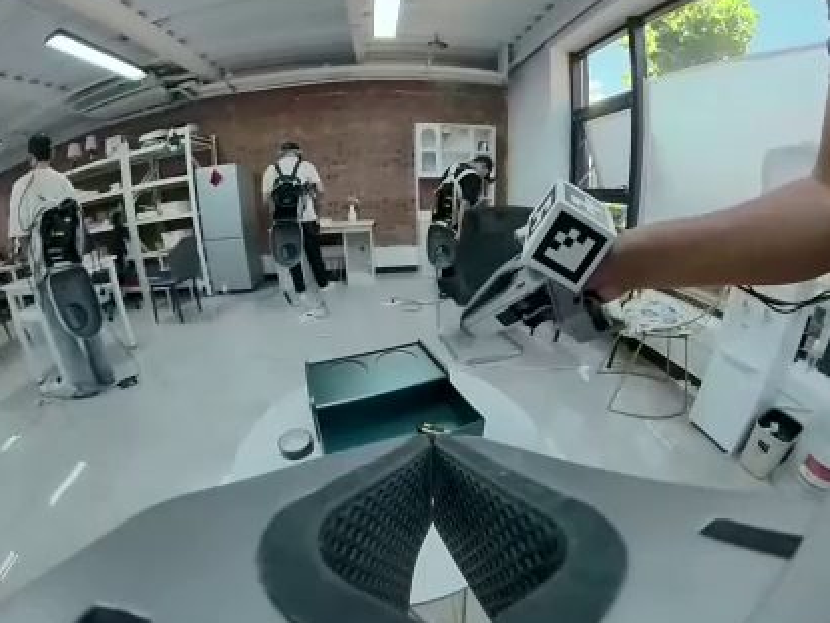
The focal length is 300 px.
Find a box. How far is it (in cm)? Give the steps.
Location: (388, 394)
Endpoints: (310, 406), (454, 386)
Size in the image = √((454 - 310)² + (406 - 386)²) = 145 px
Actual size ≈ 25.6 cm
Distance = focal length × actual size / size in the image = 300 × 25.6 / 145 = 53.0 cm
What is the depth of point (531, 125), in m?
3.47
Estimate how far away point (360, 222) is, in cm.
392.9
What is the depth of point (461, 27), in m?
2.85
